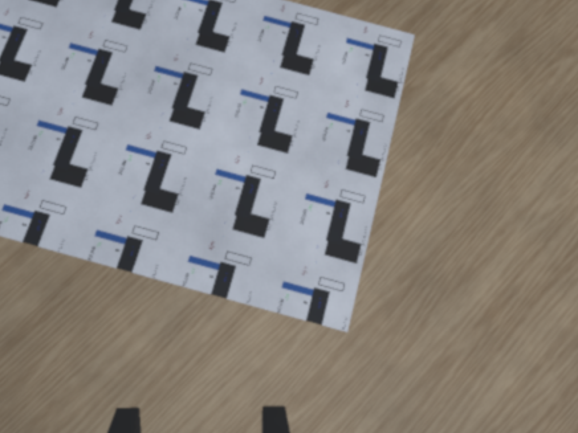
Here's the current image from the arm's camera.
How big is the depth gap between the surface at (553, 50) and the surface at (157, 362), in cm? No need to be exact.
9 centimetres
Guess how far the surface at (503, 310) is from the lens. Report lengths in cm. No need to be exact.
42 centimetres
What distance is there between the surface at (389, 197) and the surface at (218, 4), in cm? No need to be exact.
18 centimetres
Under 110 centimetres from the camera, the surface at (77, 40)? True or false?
True
